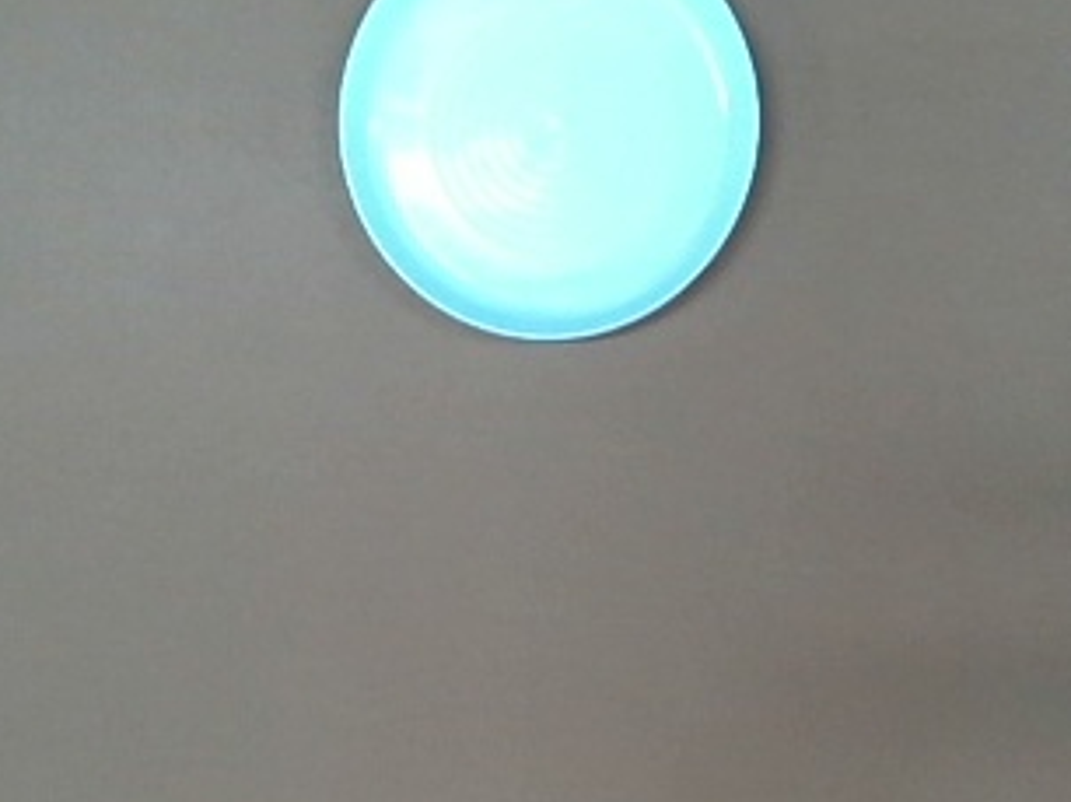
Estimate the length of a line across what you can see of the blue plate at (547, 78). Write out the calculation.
Actual size ≈ 18.3 cm
Edges: (341, 120), (757, 120)
Size in pixels = 757 - 341 = 416 px
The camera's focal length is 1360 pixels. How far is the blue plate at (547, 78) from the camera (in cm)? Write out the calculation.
Depth = focal length * actual size / size in pixels = 1360 * 18.3 / 416 = 59.8 cm
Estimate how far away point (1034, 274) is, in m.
0.610
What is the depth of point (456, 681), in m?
0.659
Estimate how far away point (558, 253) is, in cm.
61.3
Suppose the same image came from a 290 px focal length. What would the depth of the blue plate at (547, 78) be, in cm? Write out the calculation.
Depth = focal length * actual size / size in pixels = 290 * 18.3 / 416 = 12.8 cm
